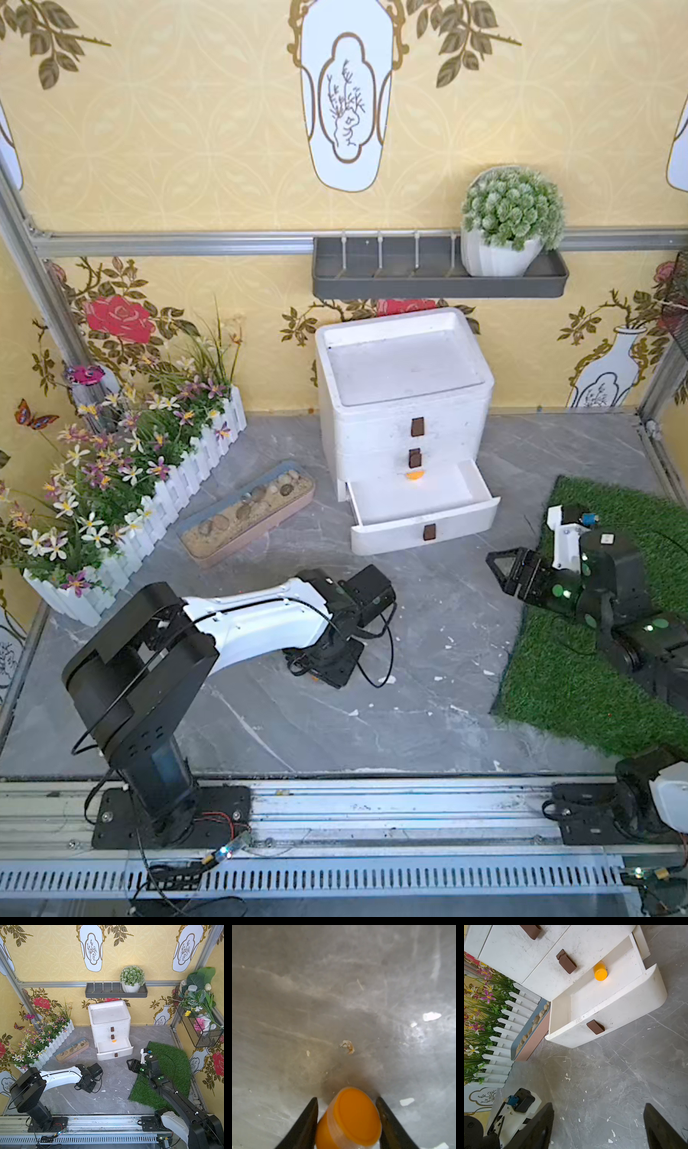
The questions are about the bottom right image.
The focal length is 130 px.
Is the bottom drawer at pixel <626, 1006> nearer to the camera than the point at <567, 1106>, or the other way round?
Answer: bottom drawer at pixel <626, 1006>
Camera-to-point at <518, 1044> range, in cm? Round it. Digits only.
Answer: 56
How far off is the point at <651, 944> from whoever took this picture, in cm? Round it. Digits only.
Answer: 27
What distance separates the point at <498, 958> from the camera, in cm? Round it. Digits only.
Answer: 24
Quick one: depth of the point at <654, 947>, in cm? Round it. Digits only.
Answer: 26
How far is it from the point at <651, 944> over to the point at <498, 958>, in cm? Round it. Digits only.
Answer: 32
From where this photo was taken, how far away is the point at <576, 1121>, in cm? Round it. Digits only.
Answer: 27
